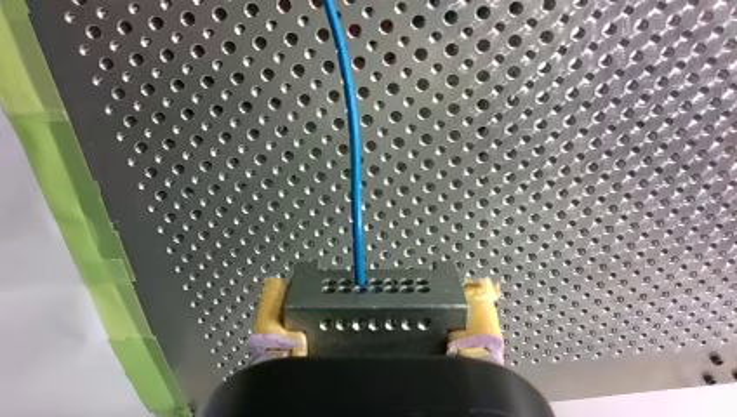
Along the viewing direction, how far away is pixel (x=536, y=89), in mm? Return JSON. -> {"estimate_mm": 352}
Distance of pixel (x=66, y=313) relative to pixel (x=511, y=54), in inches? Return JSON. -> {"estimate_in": 16.6}
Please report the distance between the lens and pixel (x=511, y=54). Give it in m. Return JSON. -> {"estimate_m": 0.339}
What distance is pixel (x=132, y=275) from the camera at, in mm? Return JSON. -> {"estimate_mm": 435}
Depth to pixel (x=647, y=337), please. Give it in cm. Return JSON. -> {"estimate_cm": 49.4}
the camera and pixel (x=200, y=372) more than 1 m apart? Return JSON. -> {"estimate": false}
